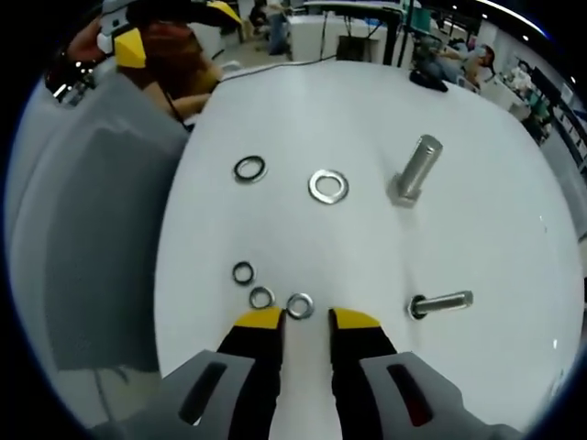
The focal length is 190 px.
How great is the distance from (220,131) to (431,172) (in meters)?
0.261

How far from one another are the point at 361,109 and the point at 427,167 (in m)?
0.160

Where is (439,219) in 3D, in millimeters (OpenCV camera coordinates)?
(132, -5, 150)

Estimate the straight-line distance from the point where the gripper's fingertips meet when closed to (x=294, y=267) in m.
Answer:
0.035

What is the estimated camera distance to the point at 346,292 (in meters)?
0.130

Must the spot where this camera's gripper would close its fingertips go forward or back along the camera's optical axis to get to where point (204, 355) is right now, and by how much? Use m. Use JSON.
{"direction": "back", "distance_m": 0.072}

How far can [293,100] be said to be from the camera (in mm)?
241

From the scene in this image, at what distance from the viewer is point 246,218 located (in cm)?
16.1

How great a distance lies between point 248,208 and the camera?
16.5cm

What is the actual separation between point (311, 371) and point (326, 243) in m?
0.097

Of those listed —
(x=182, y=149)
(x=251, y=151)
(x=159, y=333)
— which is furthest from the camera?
(x=182, y=149)

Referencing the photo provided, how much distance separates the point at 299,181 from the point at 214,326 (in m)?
0.142

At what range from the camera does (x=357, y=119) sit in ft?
0.705

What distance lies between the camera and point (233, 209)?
0.166 meters

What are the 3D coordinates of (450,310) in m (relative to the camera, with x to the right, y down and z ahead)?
(0.125, 0.071, 0.114)

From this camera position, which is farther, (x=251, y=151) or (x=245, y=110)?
(x=245, y=110)

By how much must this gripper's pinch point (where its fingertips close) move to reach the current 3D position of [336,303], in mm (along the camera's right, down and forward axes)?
(21, -6, 2)

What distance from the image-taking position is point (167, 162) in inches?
8.12

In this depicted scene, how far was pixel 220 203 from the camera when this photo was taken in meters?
0.169

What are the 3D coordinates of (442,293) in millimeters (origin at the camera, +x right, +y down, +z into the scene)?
(117, 57, 121)

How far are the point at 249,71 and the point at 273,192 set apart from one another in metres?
0.351

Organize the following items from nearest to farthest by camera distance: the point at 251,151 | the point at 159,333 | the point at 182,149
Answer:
the point at 159,333 → the point at 251,151 → the point at 182,149

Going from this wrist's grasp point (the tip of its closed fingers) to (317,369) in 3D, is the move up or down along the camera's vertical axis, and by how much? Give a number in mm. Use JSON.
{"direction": "down", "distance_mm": 38}

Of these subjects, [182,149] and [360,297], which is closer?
[360,297]

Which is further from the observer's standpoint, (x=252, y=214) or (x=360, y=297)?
(x=252, y=214)

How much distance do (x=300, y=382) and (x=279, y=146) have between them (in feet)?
0.712

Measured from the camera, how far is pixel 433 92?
278 mm
